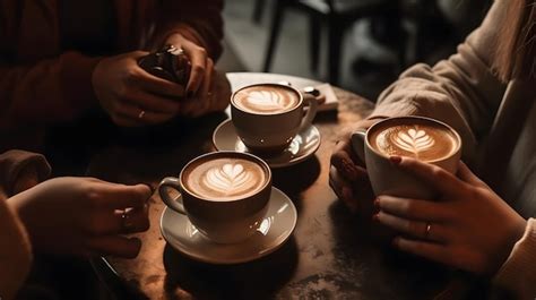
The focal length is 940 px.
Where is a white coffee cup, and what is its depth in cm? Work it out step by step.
Pixel: (222, 195)
Edges: (158, 191), (269, 196)
Apparent size = √((269 - 158)² + (196 - 191)²) = 111 px
Real size ≈ 12.5 cm
Depth = focal length · real size / apparent size = 940 · 12.5 / 111 = 105.9 cm
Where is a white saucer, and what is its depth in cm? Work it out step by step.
Pixel: (232, 251)
Edges: (169, 242), (295, 225)
Apparent size = √((295 - 169)² + (242 - 225)²) = 127 px
Real size ≈ 14.8 cm
Depth = focal length · real size / apparent size = 940 · 14.8 / 127 = 109.5 cm
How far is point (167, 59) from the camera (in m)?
1.278
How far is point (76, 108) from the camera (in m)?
1.351
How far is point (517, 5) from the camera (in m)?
1.233
